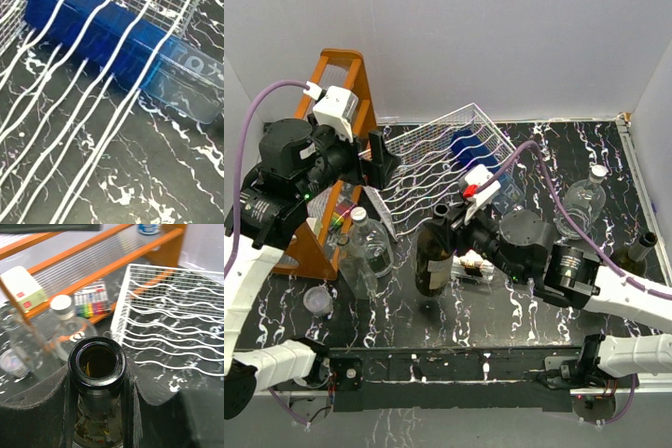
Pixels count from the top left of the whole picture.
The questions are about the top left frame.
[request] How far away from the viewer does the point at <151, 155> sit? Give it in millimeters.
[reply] The camera is 576 mm from the point at <151, 155>.
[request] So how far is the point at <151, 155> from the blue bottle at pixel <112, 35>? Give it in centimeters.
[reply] 15.5 cm or so.
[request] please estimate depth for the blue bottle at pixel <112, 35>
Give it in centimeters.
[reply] I'd say 55.5 cm.
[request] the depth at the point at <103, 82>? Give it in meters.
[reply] Maybe 0.614 m.
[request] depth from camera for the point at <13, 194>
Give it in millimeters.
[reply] Roughly 524 mm.
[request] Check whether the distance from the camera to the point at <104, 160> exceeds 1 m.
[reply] Nope
